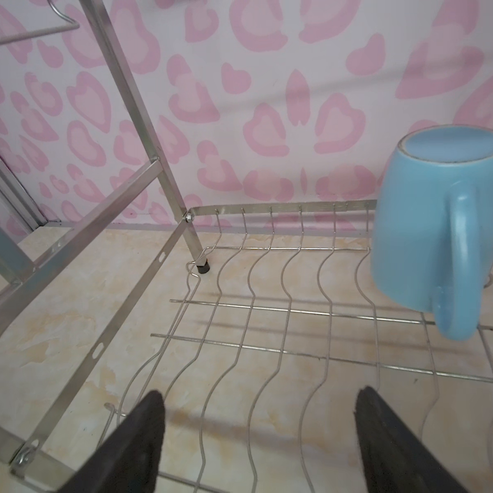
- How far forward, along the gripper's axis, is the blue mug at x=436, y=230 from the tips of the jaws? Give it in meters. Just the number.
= 0.093
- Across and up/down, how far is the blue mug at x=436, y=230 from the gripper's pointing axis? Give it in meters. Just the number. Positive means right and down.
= [0.112, -0.020]
